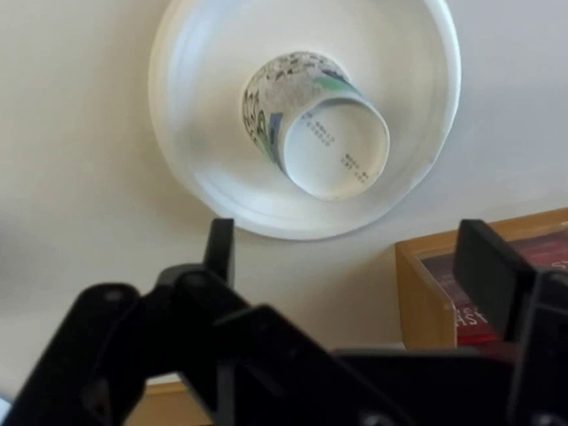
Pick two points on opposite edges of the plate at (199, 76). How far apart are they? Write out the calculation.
Actual size ≈ 22.5 cm
Edge pixels: (148, 95), (459, 95)
Apparent size = 459 − 148 = 311 px
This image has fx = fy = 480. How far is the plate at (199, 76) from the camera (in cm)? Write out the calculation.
Distance from the camera = focal length × actual size / apparent size = 480 × 22.5 / 311 = 34.7 cm
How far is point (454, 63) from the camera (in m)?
0.347
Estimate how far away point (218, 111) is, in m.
0.361
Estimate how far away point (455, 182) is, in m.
0.401
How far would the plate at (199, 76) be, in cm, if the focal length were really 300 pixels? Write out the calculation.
Distance from the camera = focal length × actual size / apparent size = 300 × 22.5 / 311 = 21.7 cm
